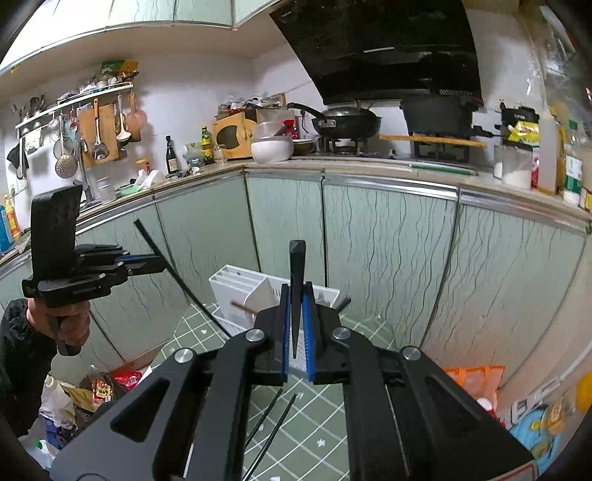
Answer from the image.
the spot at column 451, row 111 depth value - 54.1 centimetres.
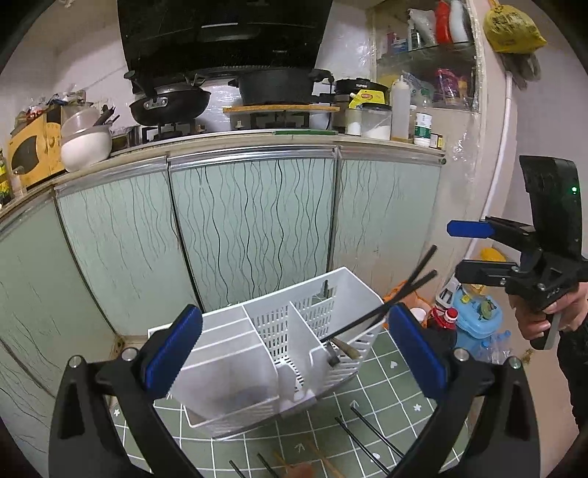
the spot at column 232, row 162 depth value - 52.7 centimetres.
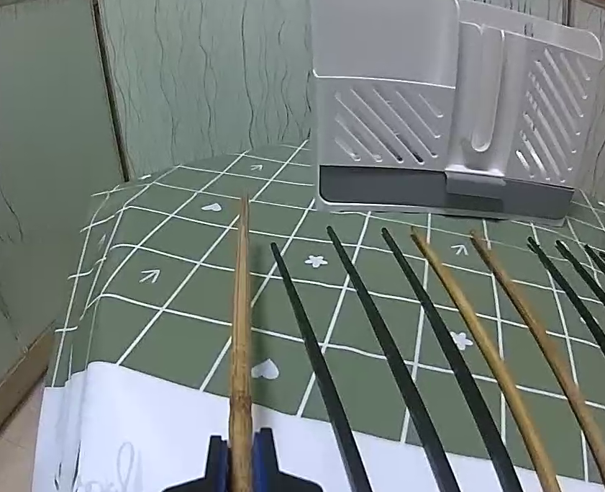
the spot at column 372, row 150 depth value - 33.3 centimetres.
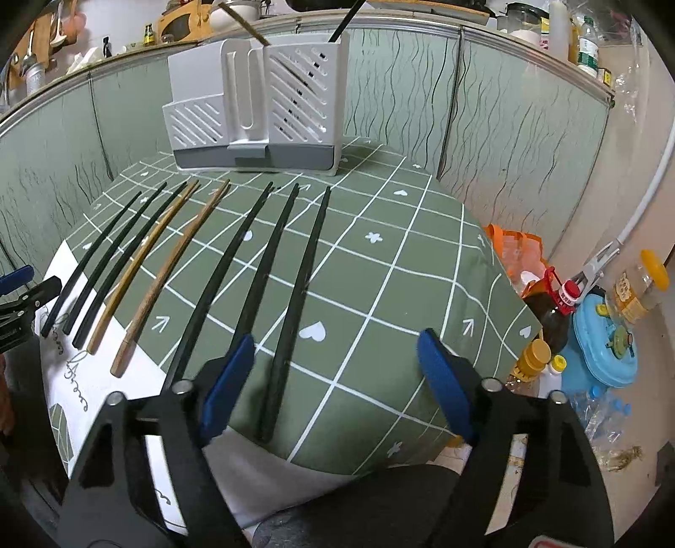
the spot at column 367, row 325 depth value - 15.6 centimetres.
